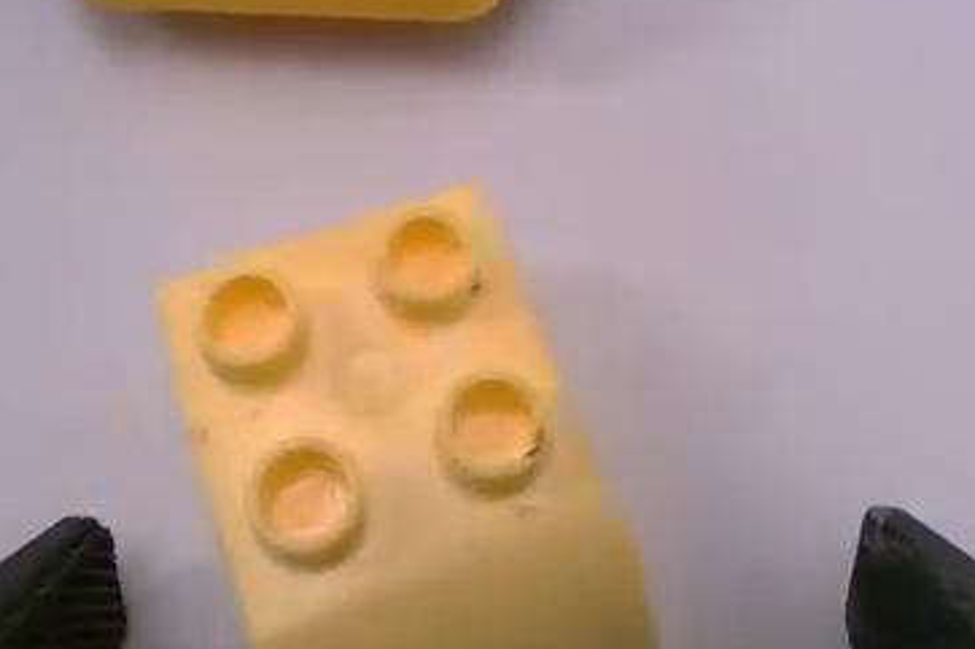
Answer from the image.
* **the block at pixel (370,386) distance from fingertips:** 2.1 cm
